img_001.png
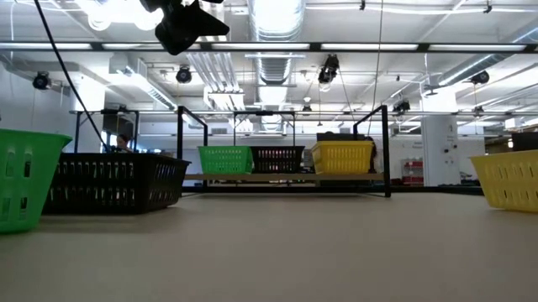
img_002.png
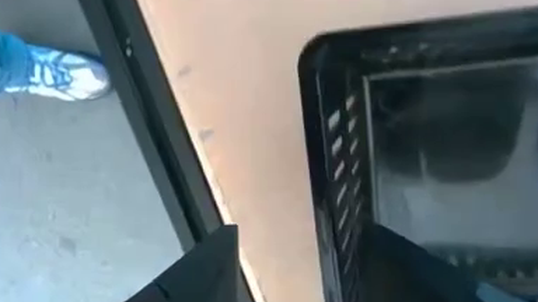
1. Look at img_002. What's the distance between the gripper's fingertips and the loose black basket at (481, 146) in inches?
3 inches
